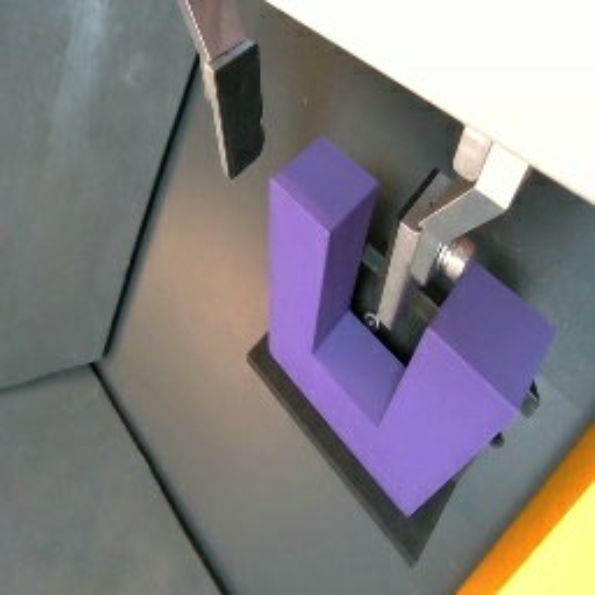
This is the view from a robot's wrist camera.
Q: If I'm looking through this camera, how far away is the surface at (275, 156)? I need it in inches. A rough figure will do. Leave out the unit.
A: 10
Q: Using depth, how far is the surface at (259, 363) from the surface at (275, 156)? I need it in inches. A rough figure will do. Leave out the unit.
A: 4
Q: Checking: how far is the surface at (454, 493) from my camera right now? I need it in inches. A rough figure will do. Leave out the unit.
A: 8
